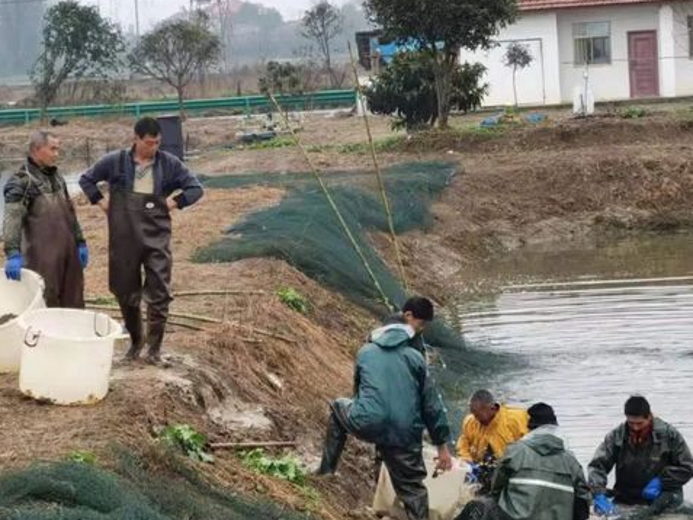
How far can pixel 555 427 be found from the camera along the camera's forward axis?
10.2 metres

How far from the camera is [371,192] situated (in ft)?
81.8

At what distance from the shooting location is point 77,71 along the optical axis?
182 feet

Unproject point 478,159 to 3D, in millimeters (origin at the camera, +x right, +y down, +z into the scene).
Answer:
(2400, -1833, 30108)

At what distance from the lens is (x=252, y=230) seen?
19.2 meters

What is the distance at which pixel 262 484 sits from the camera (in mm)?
9541

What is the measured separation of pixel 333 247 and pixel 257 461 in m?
8.68

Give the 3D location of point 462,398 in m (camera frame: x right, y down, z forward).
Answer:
(1.02, 1.22, 14.65)

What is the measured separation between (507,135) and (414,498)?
21627 millimetres

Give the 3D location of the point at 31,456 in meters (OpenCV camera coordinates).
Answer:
(-1.60, 1.00, 8.44)

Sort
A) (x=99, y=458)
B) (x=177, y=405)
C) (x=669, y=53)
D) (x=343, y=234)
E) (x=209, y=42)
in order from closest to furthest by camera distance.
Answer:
(x=99, y=458), (x=177, y=405), (x=343, y=234), (x=669, y=53), (x=209, y=42)

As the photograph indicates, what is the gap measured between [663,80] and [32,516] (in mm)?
35054

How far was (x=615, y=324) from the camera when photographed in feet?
59.7

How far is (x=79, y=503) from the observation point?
24.7 feet

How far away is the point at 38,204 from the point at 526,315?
31.3 ft

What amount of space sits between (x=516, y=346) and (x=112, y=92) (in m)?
40.0

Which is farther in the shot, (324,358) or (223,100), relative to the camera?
(223,100)

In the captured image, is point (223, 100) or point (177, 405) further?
point (223, 100)

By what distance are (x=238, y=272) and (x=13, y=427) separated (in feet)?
22.6

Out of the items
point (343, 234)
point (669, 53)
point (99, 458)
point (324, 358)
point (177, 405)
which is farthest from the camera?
point (669, 53)

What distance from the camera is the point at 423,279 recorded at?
21.5 metres

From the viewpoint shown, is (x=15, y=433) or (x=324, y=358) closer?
(x=15, y=433)

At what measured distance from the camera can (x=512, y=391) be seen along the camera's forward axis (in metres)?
14.9
